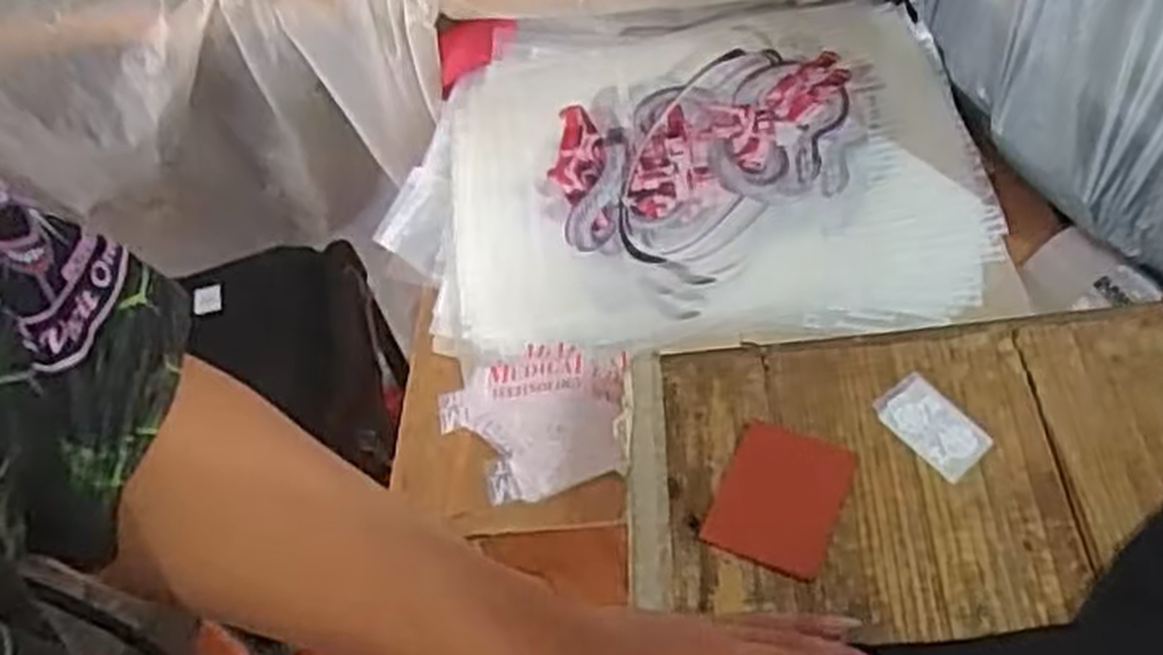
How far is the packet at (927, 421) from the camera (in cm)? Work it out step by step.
Edge pixels: (888, 390), (976, 466)
Actual size ≈ 8.1 cm
Size in the image = √((976 − 888)² + (466 − 390)²) = 116 px
Focal length ≈ 980 px
Distance = focal length × actual size ÷ size in the image = 980 × 8.1 ÷ 116 = 68.4 cm
